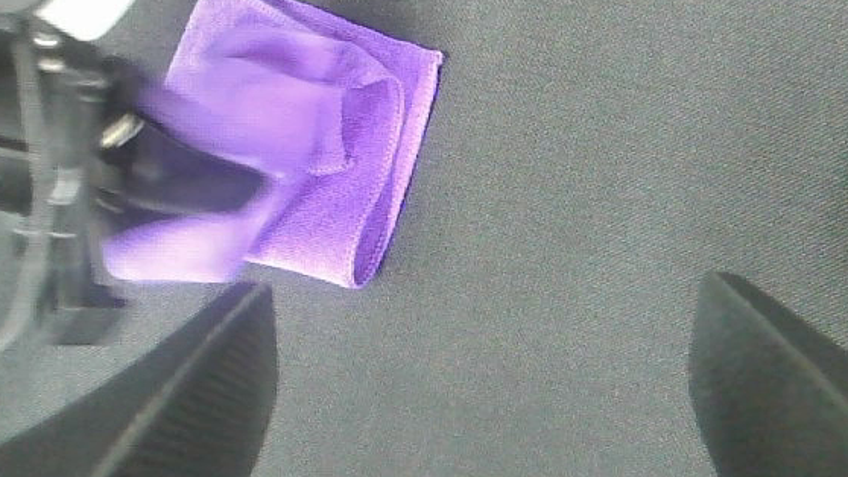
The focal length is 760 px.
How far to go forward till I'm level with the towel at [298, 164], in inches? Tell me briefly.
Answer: The approach depth from the fingertips to the towel at [298, 164] is about 9.6 in.
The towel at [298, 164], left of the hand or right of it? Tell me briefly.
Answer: Relative to the gripper, the towel at [298, 164] is on the left.
